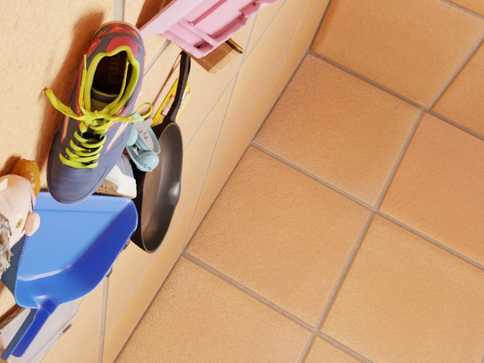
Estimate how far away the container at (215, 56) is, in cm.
110.6
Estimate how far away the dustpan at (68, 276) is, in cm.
97.5
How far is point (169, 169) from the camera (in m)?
1.20
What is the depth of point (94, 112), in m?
0.77
